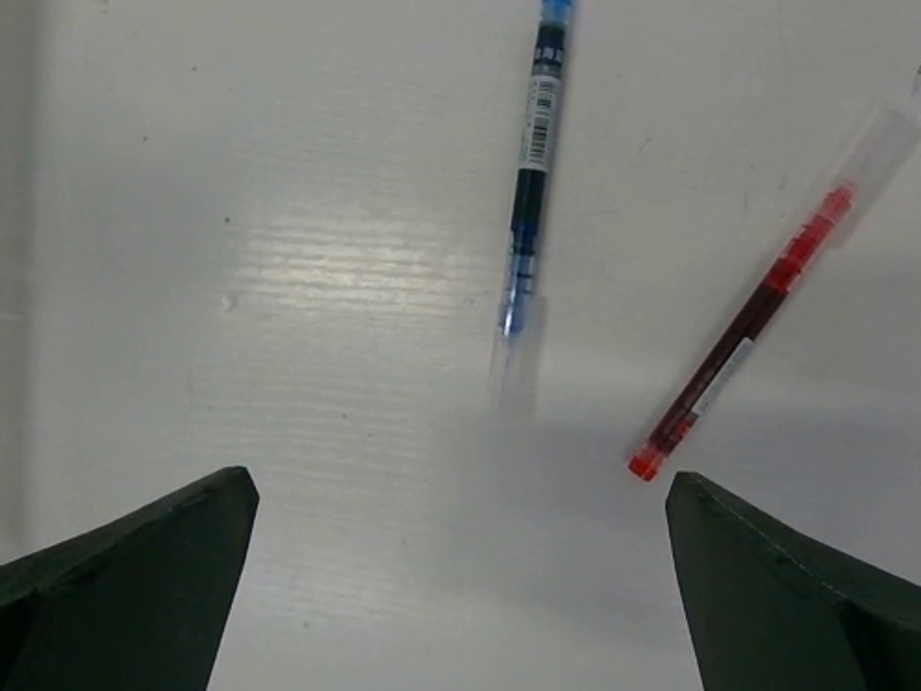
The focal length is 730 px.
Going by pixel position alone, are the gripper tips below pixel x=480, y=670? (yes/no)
no
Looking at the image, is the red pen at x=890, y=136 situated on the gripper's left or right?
right
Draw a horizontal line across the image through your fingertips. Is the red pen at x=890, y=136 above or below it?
above
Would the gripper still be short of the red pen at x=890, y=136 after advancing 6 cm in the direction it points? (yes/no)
yes
